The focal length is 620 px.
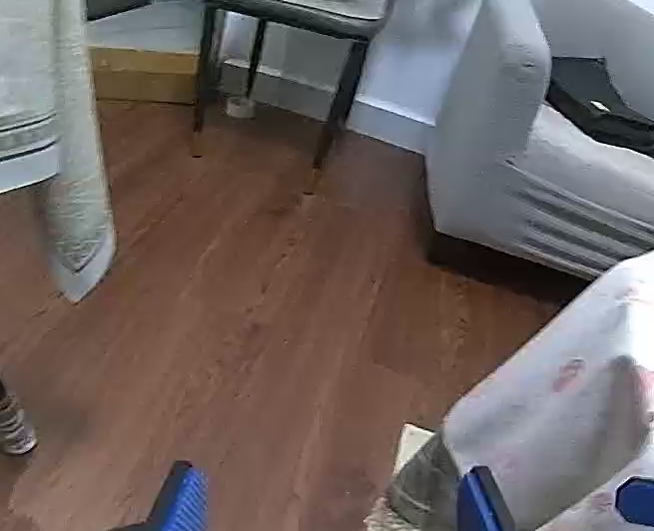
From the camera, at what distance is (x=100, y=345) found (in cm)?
90.3

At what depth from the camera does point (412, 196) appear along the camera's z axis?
156.0cm

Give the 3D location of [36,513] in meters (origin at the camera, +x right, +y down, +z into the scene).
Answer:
(-0.360, 0.297, 0.650)

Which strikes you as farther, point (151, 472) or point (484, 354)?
point (484, 354)

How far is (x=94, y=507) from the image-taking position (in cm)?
68.3

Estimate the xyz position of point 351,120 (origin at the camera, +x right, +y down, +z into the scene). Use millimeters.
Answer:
(74, -435, 1802)

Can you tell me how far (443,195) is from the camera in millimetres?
1239

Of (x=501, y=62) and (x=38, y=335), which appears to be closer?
(x=38, y=335)

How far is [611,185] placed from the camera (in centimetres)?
110.7

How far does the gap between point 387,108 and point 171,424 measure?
1244mm

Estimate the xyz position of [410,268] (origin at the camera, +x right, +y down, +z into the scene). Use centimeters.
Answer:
(17.5, 0.6, 128.1)

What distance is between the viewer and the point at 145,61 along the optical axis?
1.681 metres

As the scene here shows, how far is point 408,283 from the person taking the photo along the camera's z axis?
1240 millimetres

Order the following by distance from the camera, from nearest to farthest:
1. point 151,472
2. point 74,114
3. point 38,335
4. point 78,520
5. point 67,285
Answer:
point 74,114, point 67,285, point 78,520, point 151,472, point 38,335

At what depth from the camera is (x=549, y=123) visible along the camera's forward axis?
118.3 centimetres

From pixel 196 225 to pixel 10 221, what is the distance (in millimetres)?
381

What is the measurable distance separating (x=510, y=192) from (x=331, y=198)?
45.8 cm

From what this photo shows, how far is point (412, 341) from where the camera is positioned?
1091 mm

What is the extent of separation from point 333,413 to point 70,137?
1.955ft

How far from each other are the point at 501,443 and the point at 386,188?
1205 mm

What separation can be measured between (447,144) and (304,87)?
674 millimetres

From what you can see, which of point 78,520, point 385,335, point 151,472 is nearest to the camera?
point 78,520

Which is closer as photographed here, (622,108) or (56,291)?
(56,291)
